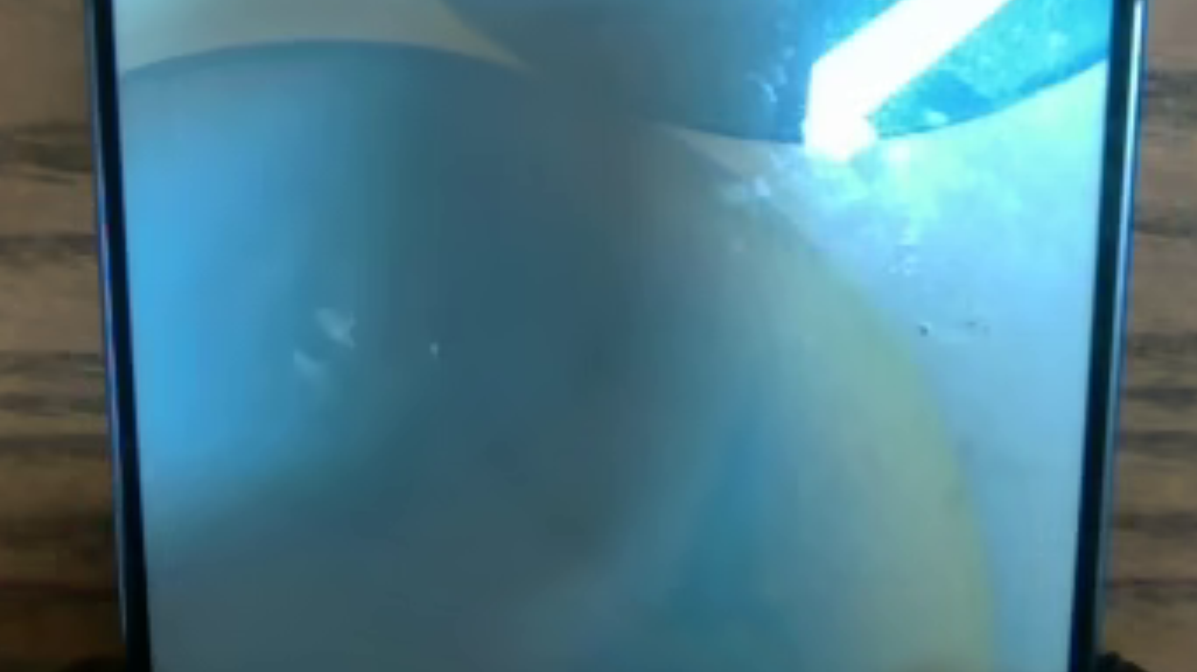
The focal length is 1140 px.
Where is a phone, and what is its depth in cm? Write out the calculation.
Pixel: (617, 99)
Edge pixels: (113, 379), (1114, 379)
Size in the image = 1114 - 113 = 1001 px
Actual size ≈ 7.5 cm
Distance from the camera = focal length · actual size / size in the image = 1140 · 7.5 / 1001 = 8.5 cm
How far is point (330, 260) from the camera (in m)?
0.083
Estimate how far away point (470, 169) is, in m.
0.082
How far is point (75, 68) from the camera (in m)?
0.090
